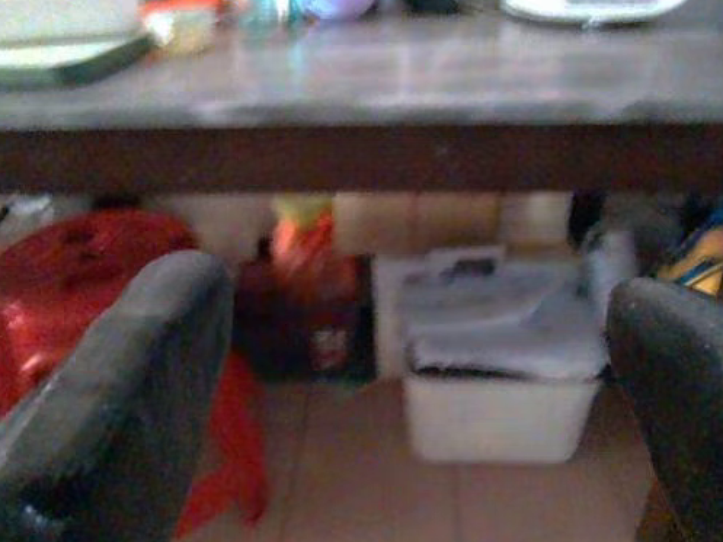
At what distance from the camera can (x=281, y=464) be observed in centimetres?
98.1

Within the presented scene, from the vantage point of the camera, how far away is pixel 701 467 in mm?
73

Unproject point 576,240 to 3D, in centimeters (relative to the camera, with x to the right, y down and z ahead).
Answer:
(38.3, -5.5, 103.9)

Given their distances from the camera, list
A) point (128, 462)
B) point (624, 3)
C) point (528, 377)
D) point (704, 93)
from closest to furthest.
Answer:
1. point (128, 462)
2. point (704, 93)
3. point (624, 3)
4. point (528, 377)

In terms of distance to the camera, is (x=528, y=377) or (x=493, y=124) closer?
(x=493, y=124)

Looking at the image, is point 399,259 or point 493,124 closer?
point 493,124

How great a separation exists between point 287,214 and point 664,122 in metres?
0.699

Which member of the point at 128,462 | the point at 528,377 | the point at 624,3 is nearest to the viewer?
the point at 128,462

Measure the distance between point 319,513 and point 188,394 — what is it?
0.900 metres

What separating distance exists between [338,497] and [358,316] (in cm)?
31.5

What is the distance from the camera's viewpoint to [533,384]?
0.853 metres

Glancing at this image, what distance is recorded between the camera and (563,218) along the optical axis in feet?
3.282

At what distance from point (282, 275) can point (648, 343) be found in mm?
998

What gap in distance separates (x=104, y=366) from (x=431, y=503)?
0.922 metres

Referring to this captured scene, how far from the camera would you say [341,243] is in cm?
101.9

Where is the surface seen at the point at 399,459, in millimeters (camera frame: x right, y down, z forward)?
(62, 309, 978)

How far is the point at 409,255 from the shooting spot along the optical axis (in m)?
1.009

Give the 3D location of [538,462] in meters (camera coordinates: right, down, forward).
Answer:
(0.287, 0.310, 0.954)

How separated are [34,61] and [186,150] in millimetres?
170

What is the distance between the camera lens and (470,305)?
0.919 metres

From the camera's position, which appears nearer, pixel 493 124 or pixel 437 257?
pixel 493 124

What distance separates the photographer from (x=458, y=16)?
85.0 cm

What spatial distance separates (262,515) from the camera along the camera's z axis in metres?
0.912
